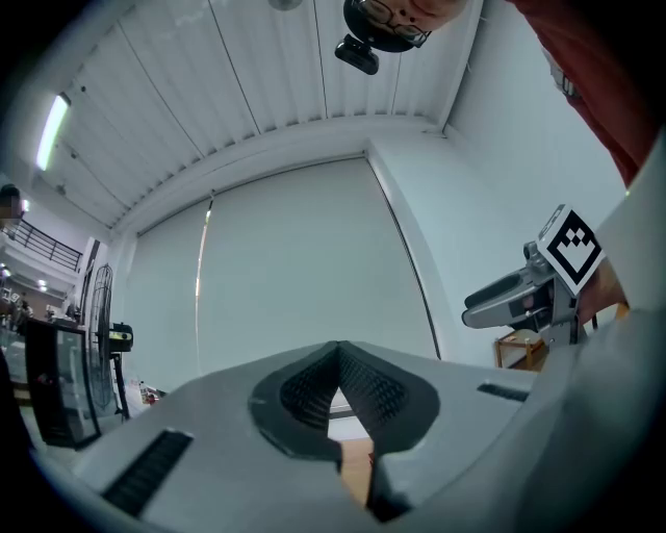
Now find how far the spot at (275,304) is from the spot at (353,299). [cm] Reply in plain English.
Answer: Between the spot at (353,299) and the spot at (275,304), the distance is 54.2 cm.
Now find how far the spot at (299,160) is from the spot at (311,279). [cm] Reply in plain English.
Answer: Between the spot at (311,279) and the spot at (299,160), the distance is 128.8 cm.
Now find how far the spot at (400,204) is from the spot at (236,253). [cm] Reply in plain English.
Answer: Between the spot at (236,253) and the spot at (400,204), the distance is 138.1 cm.
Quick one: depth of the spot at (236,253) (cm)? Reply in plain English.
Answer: The camera is separated from the spot at (236,253) by 119.4 cm.
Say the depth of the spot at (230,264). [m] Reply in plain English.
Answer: The camera sees the spot at (230,264) at a depth of 1.162 m.
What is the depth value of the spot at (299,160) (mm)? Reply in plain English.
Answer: Along the camera's viewing axis, the spot at (299,160) is 1472 mm out.
